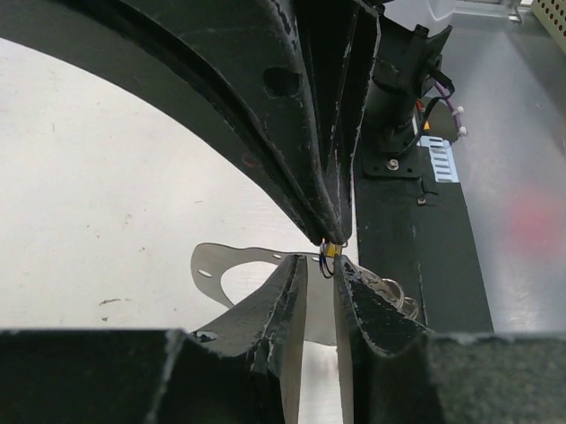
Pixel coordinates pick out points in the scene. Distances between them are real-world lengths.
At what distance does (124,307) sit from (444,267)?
1.019 feet

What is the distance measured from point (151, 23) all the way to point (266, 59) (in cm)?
2.3

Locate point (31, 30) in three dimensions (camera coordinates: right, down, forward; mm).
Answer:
(-47, -34, 78)

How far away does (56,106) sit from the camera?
49.1cm

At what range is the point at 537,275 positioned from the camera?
0.382 m

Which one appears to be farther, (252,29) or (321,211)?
(321,211)

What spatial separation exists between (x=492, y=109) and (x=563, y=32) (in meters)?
0.219

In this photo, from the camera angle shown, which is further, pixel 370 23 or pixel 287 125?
pixel 370 23

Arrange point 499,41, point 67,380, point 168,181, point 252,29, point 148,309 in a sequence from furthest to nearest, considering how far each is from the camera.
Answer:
point 499,41 → point 168,181 → point 148,309 → point 252,29 → point 67,380

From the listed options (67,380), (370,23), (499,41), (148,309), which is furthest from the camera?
(499,41)

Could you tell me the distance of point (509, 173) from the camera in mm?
454

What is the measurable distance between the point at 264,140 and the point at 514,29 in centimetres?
69.7

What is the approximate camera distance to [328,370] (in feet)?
1.099

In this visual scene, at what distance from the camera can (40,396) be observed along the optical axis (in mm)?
33

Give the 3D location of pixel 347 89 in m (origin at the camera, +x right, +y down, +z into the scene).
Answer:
(0.022, -0.042, 0.132)

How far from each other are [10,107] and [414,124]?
1.599 ft

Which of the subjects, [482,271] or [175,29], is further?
[482,271]

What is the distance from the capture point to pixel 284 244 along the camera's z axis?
1.305ft

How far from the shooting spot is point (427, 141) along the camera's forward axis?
1.568ft

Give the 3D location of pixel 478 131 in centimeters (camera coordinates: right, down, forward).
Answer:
(25.9, -10.7, 49.1)

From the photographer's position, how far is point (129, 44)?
80 millimetres

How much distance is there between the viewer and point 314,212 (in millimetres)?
130

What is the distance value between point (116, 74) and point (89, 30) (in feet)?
0.044
